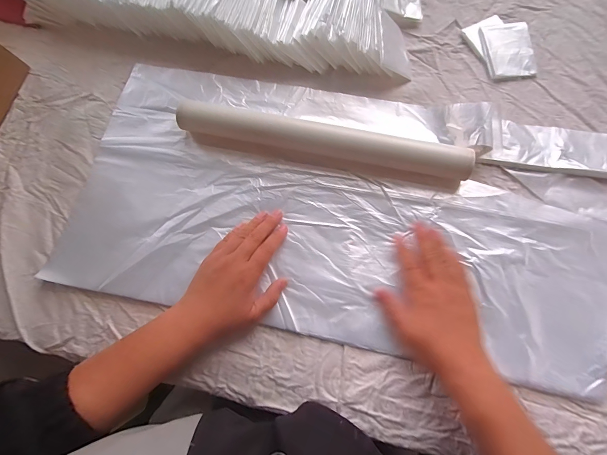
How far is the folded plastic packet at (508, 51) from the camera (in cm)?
44.4
